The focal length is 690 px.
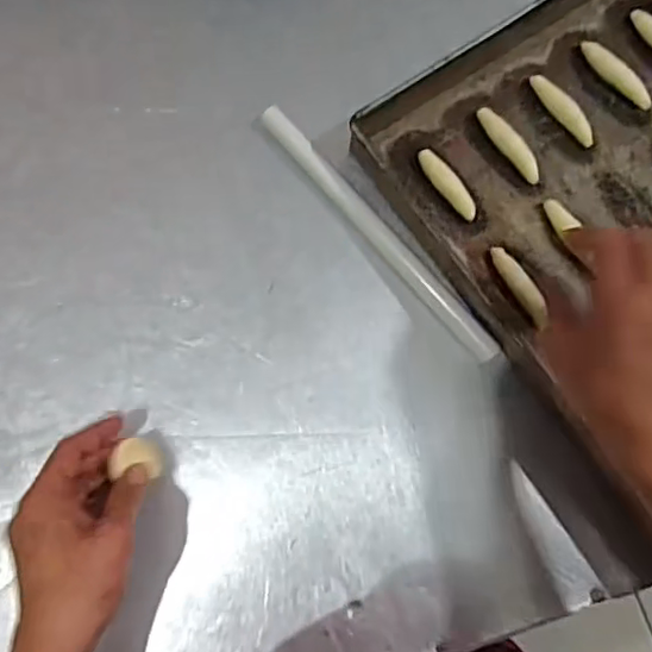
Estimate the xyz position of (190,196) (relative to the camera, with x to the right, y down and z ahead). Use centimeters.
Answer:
(-11.7, -11.2, 58.7)

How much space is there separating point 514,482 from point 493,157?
277 millimetres

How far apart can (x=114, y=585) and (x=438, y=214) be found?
1.253 feet

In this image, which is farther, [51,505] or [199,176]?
[199,176]

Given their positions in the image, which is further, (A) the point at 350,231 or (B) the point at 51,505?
(A) the point at 350,231

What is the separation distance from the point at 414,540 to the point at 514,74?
41.5 cm

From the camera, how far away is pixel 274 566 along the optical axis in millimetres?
546

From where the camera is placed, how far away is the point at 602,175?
0.621 metres

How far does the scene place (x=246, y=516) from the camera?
55.2cm

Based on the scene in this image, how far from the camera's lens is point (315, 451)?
1.843 feet

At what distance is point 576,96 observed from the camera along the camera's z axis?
2.058 ft

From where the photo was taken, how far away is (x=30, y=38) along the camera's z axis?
0.607m

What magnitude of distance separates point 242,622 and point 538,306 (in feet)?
1.098

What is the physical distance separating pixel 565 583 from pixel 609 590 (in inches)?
1.33

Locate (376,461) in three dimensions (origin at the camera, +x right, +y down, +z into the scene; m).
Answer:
(0.039, 0.106, 0.564)

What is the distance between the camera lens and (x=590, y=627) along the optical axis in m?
1.382

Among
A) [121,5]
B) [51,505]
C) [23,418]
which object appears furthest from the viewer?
[121,5]

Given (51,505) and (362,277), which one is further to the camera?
(362,277)

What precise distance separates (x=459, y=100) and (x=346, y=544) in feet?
1.275

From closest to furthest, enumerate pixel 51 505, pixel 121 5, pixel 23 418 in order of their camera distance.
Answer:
pixel 51 505, pixel 23 418, pixel 121 5

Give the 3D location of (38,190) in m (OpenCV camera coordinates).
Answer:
(-0.252, -0.118, 0.586)

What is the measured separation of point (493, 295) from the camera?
1.920 feet

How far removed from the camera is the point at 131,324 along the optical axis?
1.884 ft
